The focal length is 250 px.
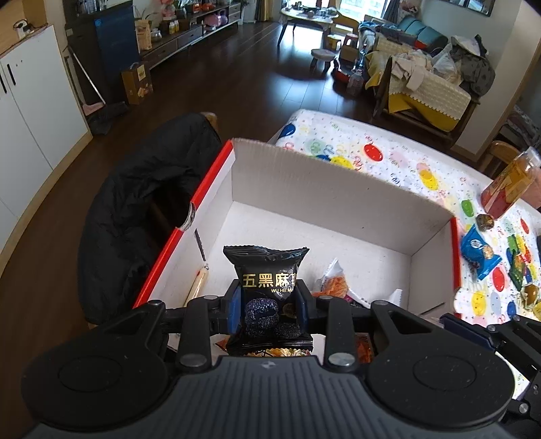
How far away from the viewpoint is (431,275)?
0.828ft

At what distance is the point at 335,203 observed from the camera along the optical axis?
0.295 meters

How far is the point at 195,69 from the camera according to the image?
6.797 feet

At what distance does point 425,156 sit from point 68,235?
152.5 centimetres

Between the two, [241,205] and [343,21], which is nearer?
[241,205]

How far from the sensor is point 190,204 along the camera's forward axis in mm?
216

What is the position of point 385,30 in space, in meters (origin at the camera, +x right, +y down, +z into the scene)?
(1.235, -2.044, 1.846)

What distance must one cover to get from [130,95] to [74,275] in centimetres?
145.5

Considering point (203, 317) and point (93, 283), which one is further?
point (93, 283)

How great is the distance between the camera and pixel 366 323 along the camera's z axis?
3.48 inches

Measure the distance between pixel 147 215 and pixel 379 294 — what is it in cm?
35.7

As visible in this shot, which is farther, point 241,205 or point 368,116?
point 368,116

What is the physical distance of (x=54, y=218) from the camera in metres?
1.081

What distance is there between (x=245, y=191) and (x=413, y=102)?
1.905 meters

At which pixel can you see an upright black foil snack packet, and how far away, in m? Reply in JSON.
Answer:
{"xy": [266, 293], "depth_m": 0.136}

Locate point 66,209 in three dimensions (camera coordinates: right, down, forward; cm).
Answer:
(-116.0, -9.0, 111.9)

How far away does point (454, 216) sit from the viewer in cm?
23.6

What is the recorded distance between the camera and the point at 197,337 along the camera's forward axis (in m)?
0.070
